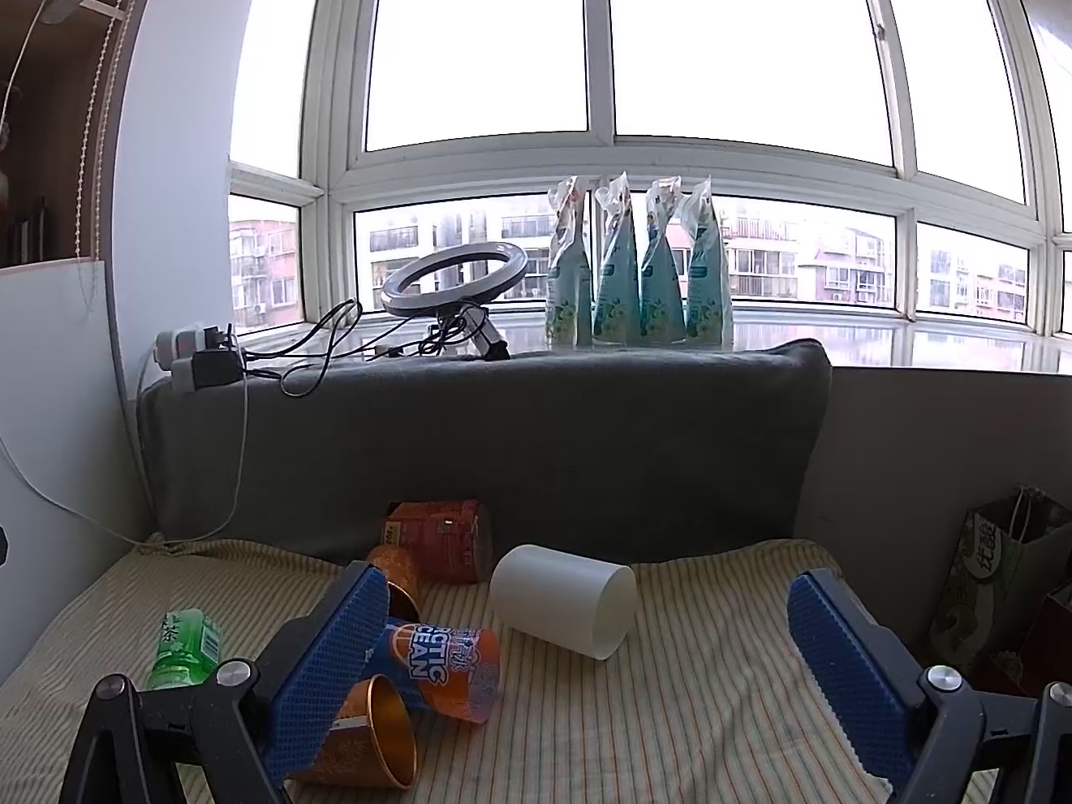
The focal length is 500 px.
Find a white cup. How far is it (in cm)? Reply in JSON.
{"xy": [570, 599], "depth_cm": 33.6}
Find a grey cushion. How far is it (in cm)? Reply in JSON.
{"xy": [632, 453], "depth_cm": 49.4}
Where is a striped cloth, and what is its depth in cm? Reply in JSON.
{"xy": [669, 801], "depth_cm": 22.0}
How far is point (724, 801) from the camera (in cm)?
21.9
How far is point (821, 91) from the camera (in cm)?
106.9
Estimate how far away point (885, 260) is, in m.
1.211
